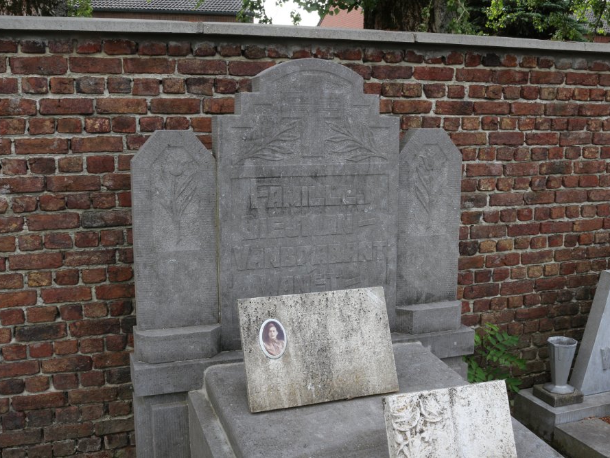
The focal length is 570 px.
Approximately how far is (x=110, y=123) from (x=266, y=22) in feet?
19.8

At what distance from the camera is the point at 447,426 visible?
178 cm

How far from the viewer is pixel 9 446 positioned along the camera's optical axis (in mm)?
2862

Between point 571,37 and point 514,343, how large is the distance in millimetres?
5562

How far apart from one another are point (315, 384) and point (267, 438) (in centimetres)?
33

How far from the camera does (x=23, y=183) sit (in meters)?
2.73

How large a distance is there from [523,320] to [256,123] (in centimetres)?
246

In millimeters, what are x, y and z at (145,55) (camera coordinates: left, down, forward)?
(805, -878, 2841)

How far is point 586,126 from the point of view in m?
3.80

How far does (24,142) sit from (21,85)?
0.88 ft

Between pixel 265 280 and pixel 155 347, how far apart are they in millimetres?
559

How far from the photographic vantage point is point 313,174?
259 centimetres

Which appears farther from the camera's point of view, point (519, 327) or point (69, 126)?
point (519, 327)

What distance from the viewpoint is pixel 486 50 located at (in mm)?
3462

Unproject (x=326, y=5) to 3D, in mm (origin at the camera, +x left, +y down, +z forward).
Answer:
(-259, -2650, 6712)

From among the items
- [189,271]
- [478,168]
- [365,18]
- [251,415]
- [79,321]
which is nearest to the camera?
[251,415]

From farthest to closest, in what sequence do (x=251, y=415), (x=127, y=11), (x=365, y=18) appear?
1. (x=127, y=11)
2. (x=365, y=18)
3. (x=251, y=415)

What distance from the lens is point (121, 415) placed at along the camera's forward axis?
305cm

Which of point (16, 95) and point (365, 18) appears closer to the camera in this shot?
point (16, 95)

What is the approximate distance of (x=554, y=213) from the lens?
3812 mm

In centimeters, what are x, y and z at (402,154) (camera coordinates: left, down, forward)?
(-47, -36, 276)

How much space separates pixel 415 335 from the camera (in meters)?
2.79

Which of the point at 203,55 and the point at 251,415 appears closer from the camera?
the point at 251,415
